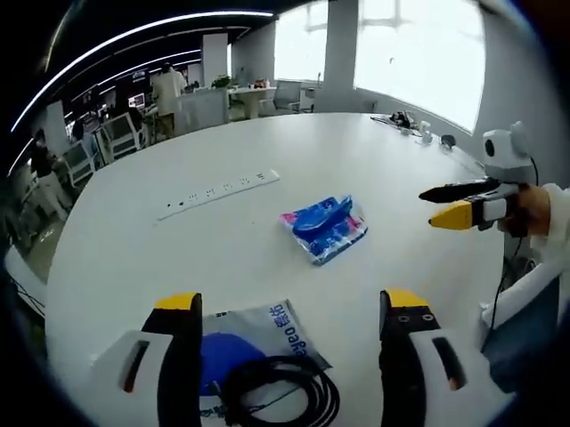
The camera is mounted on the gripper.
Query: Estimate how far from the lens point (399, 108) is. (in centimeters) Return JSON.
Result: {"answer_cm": 175.3}
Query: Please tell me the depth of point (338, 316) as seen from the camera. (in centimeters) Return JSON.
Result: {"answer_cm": 20.7}
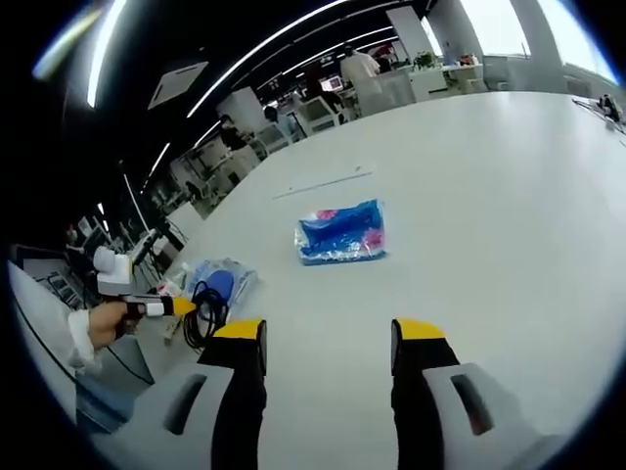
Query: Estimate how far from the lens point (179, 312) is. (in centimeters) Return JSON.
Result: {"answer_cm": 22.6}
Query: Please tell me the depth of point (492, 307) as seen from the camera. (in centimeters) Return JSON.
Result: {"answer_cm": 13.2}
